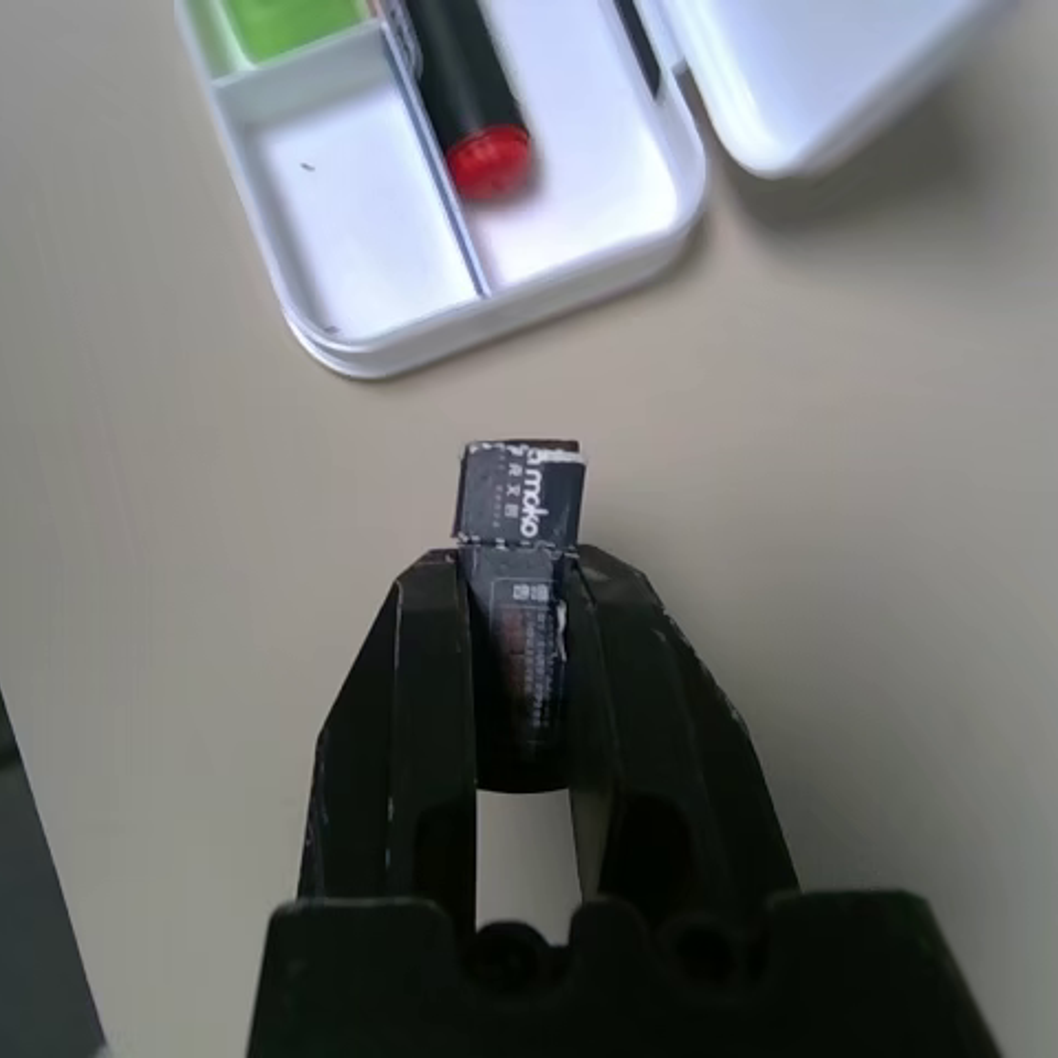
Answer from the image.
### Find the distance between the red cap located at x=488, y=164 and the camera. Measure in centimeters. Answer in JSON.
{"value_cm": 16.8}

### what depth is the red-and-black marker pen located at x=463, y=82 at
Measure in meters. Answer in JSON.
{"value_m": 0.168}

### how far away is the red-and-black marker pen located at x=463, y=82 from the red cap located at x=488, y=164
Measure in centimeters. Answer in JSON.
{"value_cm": 1.7}

